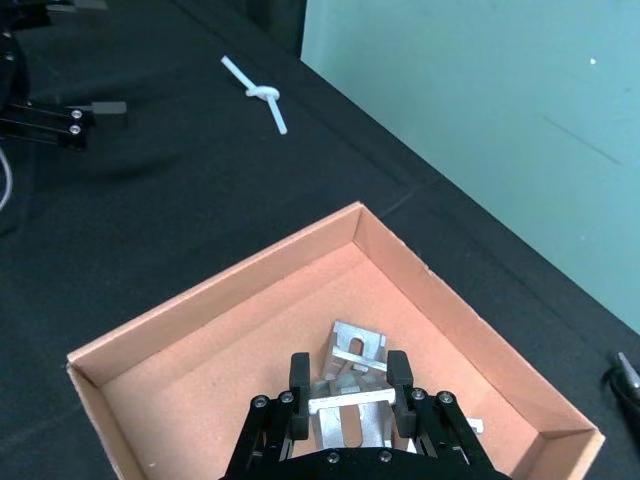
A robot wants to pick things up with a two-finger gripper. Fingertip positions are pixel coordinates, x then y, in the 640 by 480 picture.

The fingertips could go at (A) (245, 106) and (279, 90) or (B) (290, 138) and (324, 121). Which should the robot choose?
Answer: A

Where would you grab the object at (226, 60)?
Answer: [[241, 104], [280, 90]]

